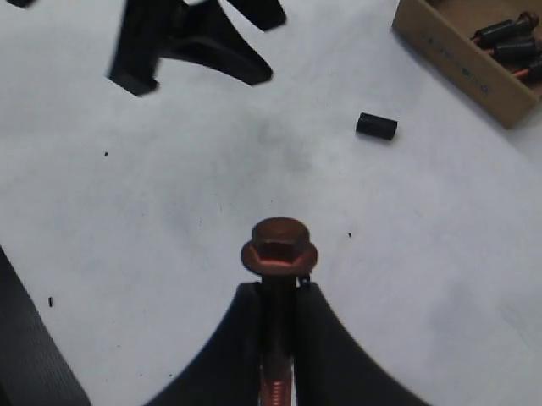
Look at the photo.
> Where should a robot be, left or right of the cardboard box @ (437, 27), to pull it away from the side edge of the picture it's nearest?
left
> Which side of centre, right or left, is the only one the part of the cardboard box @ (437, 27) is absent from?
left
